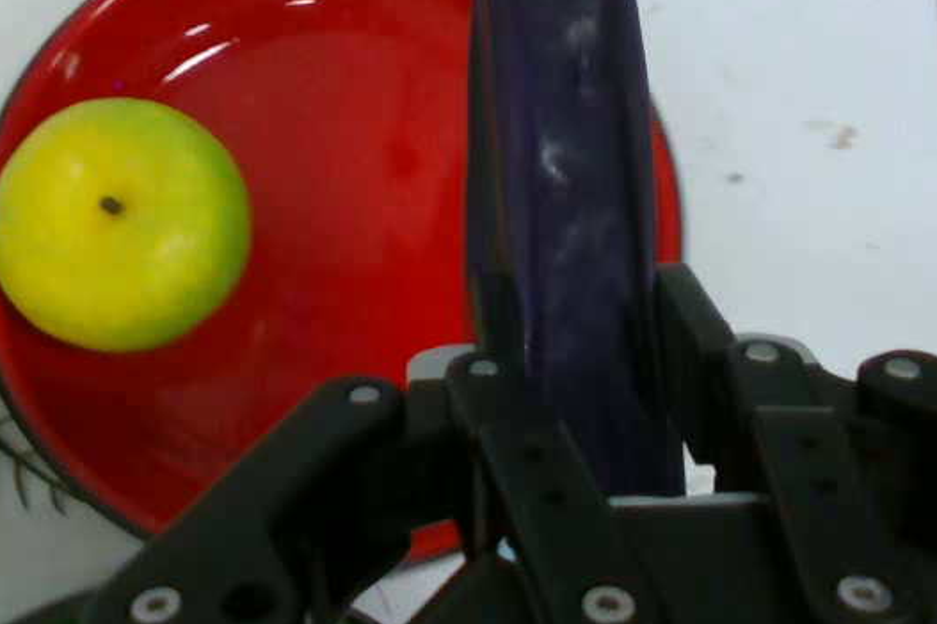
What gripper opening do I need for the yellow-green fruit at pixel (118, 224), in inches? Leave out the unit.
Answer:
3.1
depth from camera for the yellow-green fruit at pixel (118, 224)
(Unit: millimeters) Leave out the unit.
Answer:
327
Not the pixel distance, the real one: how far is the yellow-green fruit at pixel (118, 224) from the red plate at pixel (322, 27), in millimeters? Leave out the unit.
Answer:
130
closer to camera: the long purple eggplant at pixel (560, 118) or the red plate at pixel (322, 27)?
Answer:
long purple eggplant
